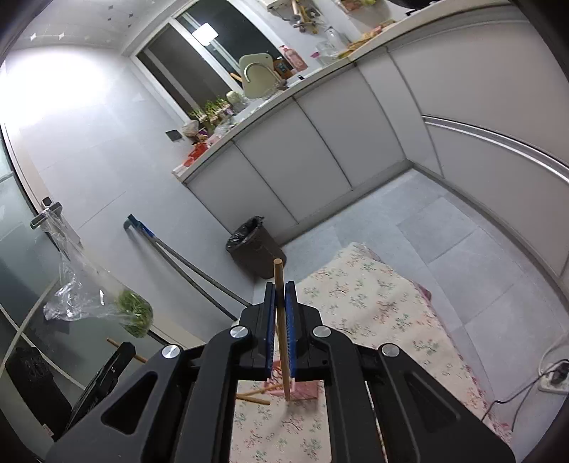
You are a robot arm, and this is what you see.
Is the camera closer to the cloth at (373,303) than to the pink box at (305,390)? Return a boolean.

False

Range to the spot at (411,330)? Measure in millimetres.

351 mm or so.

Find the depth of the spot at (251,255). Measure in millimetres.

Roughly 1206 mm.

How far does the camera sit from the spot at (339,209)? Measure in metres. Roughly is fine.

Close to 1.34 m.

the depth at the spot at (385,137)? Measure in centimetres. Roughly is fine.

About 107 cm.

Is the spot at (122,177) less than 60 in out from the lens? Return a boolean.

True

